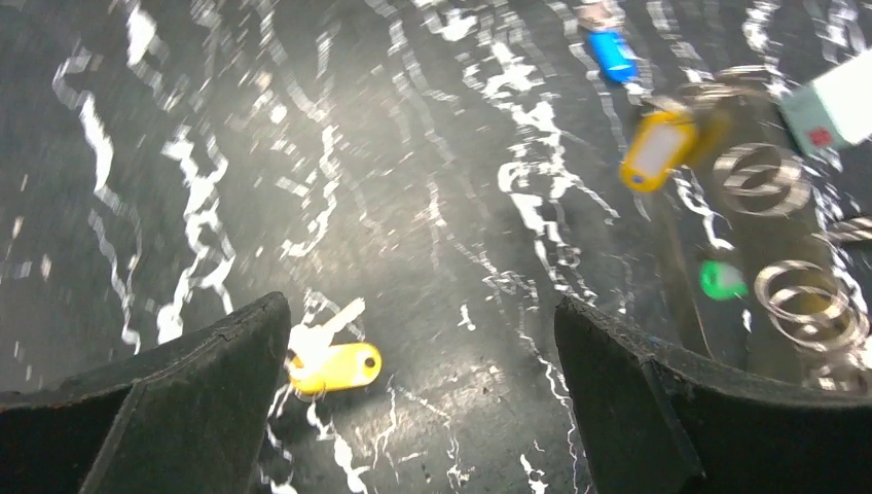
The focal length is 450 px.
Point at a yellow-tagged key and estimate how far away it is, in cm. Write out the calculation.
Position in the image: (350, 371)
Opposite edges: (331, 346), (339, 389)
Size in pixels = sqrt((339 - 331)^2 + (389 - 346)^2) = 44 px
Physical size: about 2.3 cm
Distance = focal length * physical size / size in pixels = 450 * 2.3 / 44 = 23.5 cm
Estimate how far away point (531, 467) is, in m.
0.26
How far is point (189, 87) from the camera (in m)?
0.25
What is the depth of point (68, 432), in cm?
5.8
